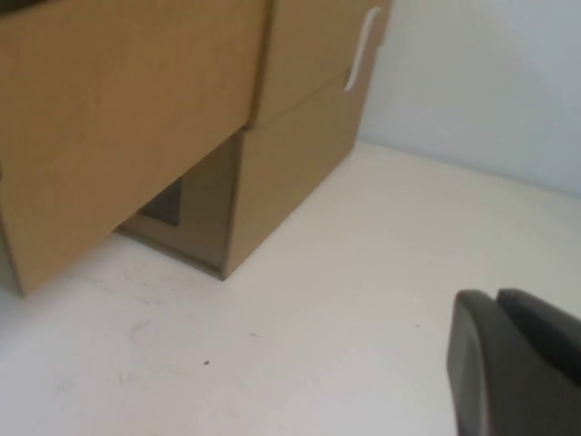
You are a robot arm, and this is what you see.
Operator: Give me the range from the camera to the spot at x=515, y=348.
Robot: 8.8cm
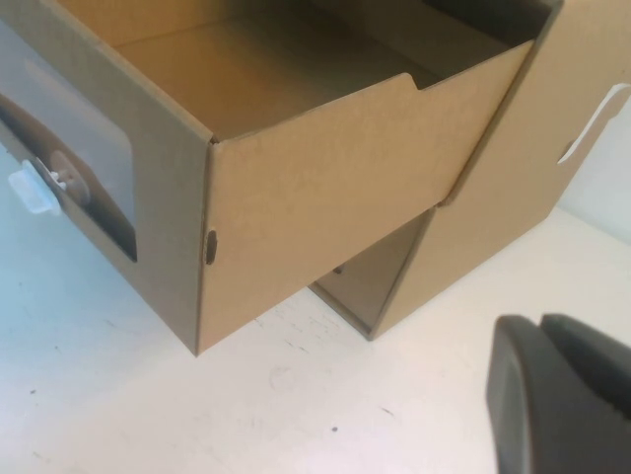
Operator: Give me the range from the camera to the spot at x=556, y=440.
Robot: 7.1cm
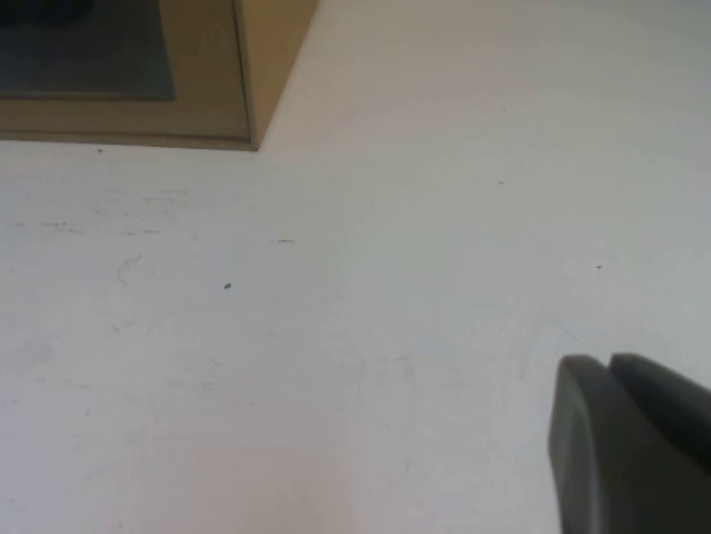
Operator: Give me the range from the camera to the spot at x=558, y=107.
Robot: 49.2cm
